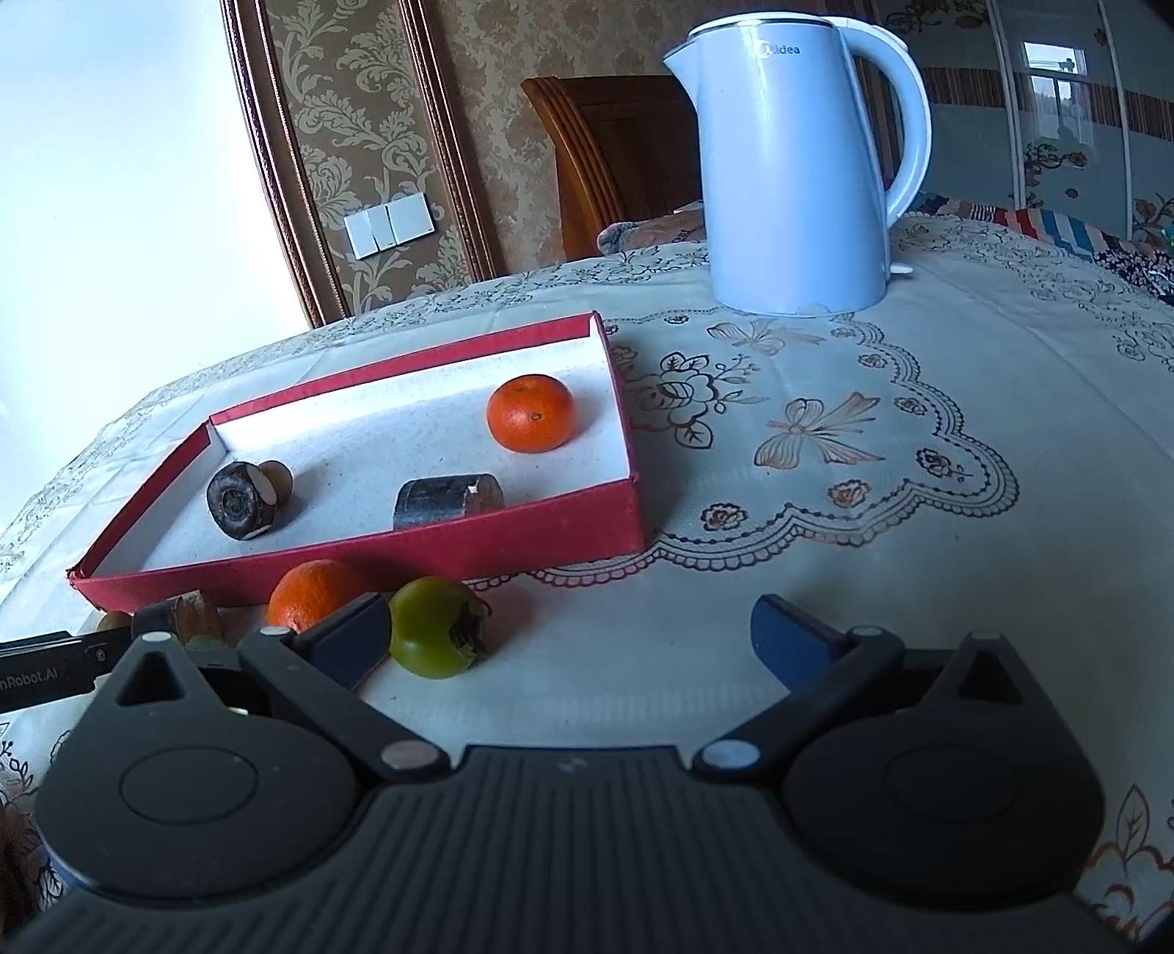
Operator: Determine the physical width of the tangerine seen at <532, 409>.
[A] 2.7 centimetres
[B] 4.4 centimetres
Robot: B
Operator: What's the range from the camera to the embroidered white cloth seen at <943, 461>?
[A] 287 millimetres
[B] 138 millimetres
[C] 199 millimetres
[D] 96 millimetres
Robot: C
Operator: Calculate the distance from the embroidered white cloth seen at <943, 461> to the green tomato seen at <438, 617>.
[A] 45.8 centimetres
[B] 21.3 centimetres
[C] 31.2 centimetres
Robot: B
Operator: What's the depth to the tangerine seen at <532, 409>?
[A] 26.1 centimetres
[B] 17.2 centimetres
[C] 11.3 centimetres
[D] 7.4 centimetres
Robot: A
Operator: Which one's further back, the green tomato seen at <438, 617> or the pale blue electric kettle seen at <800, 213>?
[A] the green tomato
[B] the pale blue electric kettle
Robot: B
